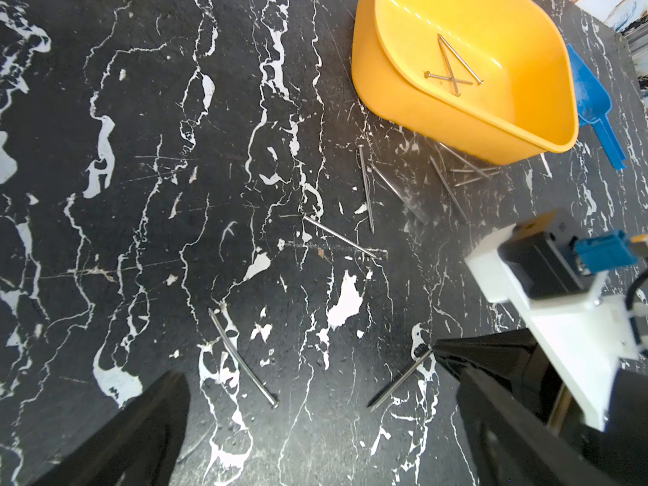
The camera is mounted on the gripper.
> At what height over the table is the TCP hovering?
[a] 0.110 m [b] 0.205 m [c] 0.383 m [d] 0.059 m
a
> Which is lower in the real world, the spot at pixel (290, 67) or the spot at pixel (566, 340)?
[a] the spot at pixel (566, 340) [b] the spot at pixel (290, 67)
b
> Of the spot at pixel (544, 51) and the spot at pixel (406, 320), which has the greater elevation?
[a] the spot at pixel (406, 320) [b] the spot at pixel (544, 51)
b
